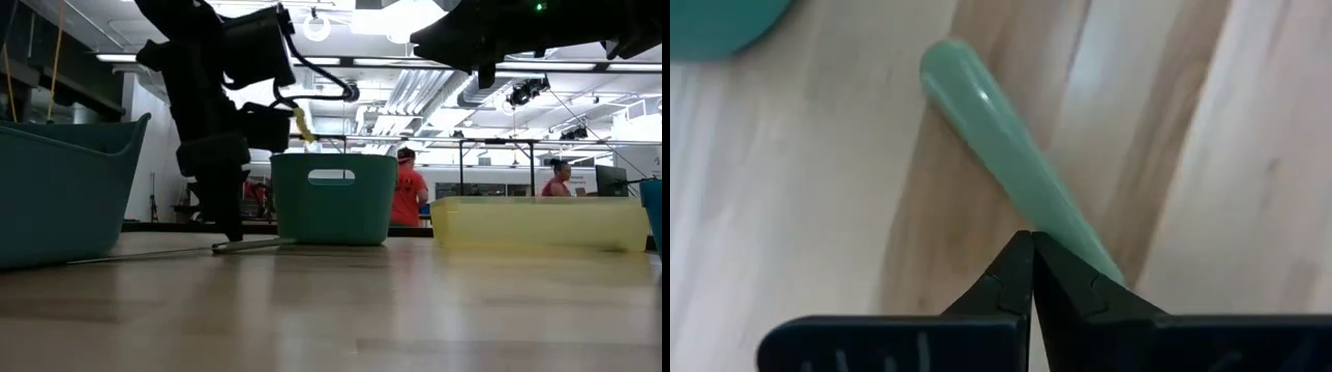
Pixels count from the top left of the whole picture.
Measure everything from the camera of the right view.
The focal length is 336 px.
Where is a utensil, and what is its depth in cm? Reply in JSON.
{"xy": [1012, 175], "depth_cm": 10.2}
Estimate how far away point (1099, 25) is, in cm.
10.6
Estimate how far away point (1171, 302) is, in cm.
11.0
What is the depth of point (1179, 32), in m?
0.106
